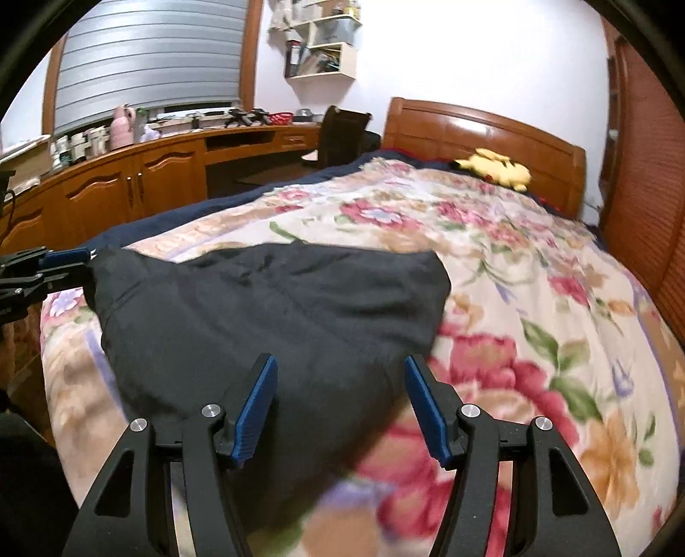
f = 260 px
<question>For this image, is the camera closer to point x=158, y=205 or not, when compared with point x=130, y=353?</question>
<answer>no</answer>
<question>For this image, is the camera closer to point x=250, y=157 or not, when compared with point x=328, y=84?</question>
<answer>yes</answer>
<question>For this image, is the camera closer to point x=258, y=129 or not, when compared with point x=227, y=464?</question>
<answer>no</answer>
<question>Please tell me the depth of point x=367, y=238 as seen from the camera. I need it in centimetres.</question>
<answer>45.9 centimeters</answer>
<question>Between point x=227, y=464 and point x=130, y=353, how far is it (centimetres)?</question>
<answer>10.0 centimeters</answer>
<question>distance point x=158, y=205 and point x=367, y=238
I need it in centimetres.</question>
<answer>101.6 centimeters</answer>
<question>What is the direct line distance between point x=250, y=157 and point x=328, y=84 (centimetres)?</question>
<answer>102.0 centimeters</answer>
